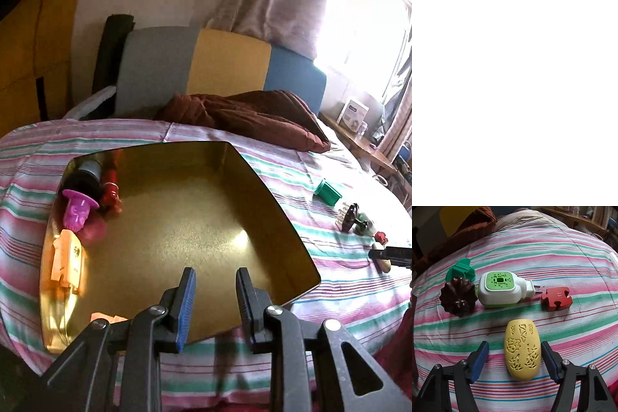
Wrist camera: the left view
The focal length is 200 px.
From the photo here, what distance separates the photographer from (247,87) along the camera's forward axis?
84.8cm

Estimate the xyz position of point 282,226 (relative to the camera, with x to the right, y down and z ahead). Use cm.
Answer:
(9.6, 2.5, 23.0)

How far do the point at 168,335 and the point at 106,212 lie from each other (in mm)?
235

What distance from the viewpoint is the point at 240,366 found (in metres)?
0.15

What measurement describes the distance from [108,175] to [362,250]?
486mm

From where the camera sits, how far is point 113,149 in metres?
0.28

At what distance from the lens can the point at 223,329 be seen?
0.17 meters

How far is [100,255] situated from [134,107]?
940mm

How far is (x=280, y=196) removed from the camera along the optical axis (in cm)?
34.7

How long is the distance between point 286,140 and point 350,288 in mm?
409

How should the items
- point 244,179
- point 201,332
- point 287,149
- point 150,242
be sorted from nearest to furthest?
point 201,332, point 150,242, point 244,179, point 287,149

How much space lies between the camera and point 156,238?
0.24 metres

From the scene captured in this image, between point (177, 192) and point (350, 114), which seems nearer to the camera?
point (177, 192)

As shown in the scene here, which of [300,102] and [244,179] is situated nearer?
[244,179]

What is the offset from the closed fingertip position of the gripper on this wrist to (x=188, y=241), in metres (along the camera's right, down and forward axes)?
(-0.028, 0.000, 0.120)

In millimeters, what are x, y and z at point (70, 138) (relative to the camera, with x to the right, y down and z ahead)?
(-347, -180, 389)

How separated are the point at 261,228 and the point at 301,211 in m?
0.11

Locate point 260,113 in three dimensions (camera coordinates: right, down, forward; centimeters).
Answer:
(16.0, -28.1, 52.4)

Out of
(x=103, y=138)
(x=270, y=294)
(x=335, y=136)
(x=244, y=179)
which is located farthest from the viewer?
(x=335, y=136)

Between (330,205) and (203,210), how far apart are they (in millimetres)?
293

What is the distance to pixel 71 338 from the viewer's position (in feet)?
0.42

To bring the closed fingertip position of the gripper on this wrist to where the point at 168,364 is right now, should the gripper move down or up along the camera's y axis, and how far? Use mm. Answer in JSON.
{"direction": "down", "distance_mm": 107}

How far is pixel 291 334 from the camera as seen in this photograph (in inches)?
2.19

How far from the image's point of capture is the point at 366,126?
3.583 ft

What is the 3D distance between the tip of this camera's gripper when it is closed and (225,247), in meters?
0.12

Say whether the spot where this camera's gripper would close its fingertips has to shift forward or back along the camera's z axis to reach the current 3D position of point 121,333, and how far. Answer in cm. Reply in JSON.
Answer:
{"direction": "back", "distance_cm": 6.4}

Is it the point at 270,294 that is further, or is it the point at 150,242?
the point at 150,242
